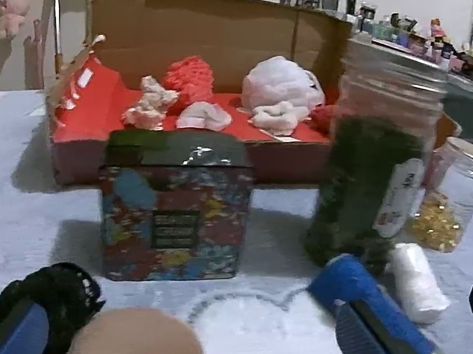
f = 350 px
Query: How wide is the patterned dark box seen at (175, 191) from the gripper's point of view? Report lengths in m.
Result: 0.066 metres
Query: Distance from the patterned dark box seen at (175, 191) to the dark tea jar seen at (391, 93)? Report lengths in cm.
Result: 10.8 centimetres
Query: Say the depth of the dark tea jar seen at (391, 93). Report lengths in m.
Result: 0.135 metres
